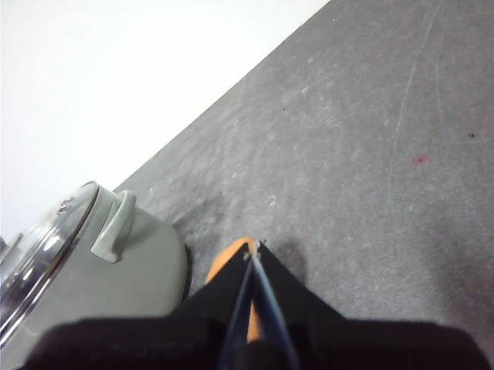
In the tool frame, the lid is offset from the fingertips by 20.8 cm to the left, 11.4 cm down and 16.1 cm forward.
